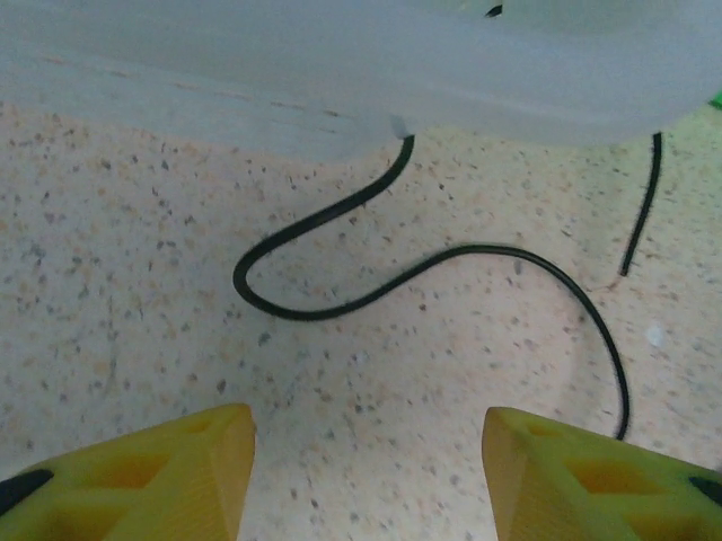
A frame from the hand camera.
What distance is the spot at (x=660, y=88) from the camera at?
Around 52 millimeters.
Out of the spot at (x=636, y=280) and the spot at (x=288, y=228), which one is the farther away?
Farther: the spot at (x=636, y=280)
I want to know how far the spot at (x=478, y=512) is from the camera.
Roughly 143 millimeters.
What's the camera depth reading for the spot at (x=716, y=294)?
Roughly 183 millimeters from the viewpoint.
